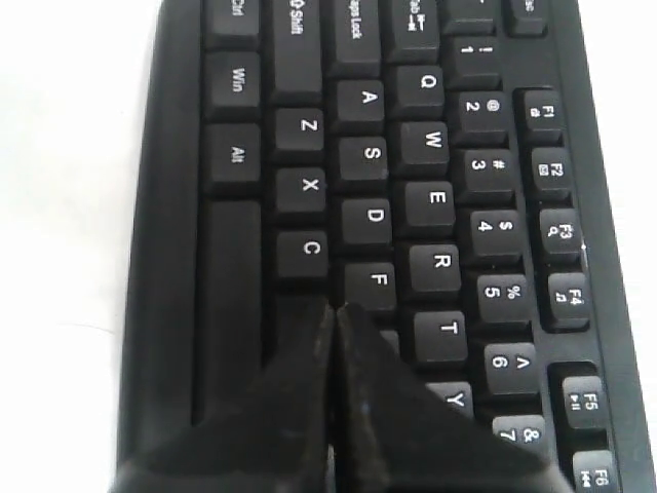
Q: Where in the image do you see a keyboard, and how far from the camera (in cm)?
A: (375, 216), 14.6 centimetres
